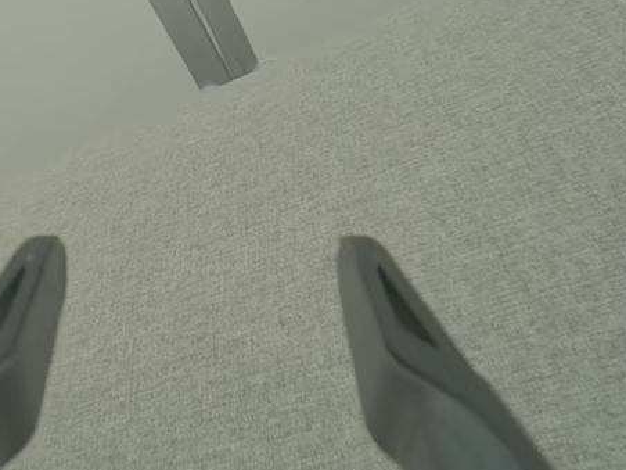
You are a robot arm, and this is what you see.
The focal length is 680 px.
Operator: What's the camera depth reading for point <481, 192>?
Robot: 27.0 centimetres
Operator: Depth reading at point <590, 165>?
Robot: 26.2 centimetres
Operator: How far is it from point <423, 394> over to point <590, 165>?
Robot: 20.1 centimetres
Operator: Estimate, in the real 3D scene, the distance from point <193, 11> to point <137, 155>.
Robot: 34.9 centimetres
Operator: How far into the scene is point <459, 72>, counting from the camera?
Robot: 33.5 centimetres
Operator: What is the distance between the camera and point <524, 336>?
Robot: 22.1 centimetres
